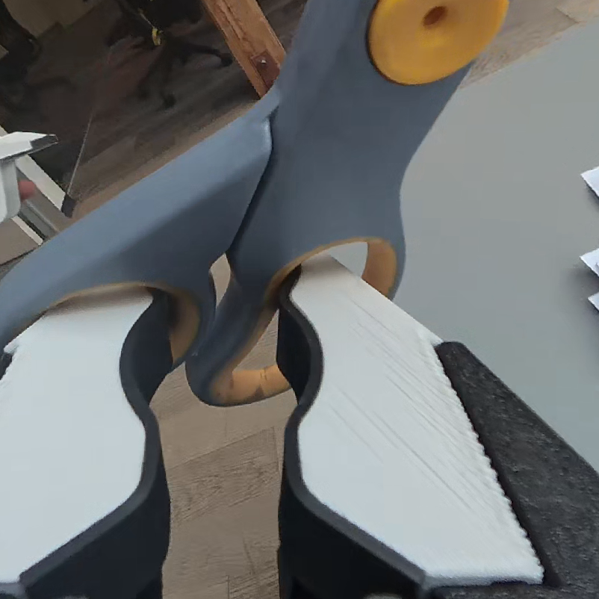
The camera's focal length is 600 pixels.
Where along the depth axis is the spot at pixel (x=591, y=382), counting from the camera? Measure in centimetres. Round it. 41
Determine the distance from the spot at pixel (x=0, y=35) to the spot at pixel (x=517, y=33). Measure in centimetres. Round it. 303
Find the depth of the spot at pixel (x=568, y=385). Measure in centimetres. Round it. 41
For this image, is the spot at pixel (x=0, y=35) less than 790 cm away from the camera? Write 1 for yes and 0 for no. 1
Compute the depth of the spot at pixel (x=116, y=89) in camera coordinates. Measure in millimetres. 4056
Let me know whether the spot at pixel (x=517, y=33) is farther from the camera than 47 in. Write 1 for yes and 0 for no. 1
